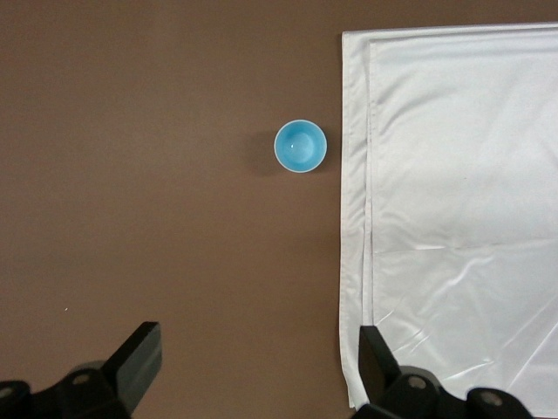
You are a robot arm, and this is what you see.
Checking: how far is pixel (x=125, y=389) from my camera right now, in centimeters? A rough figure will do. 12
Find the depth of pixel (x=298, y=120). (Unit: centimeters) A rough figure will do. 52
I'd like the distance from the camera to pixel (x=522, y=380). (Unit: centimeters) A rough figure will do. 63
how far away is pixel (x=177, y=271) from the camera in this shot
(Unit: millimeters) 616
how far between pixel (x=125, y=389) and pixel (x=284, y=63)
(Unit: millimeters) 541
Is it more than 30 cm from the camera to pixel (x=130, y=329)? Yes.
